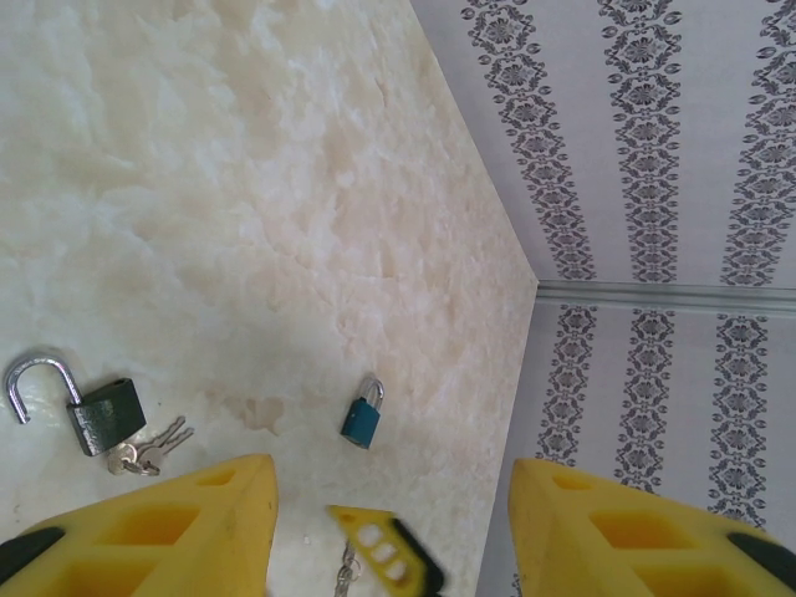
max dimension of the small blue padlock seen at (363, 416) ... 6.6 cm
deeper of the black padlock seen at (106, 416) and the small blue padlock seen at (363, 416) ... the small blue padlock
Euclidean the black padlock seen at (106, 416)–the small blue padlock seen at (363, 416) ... 23.7 cm
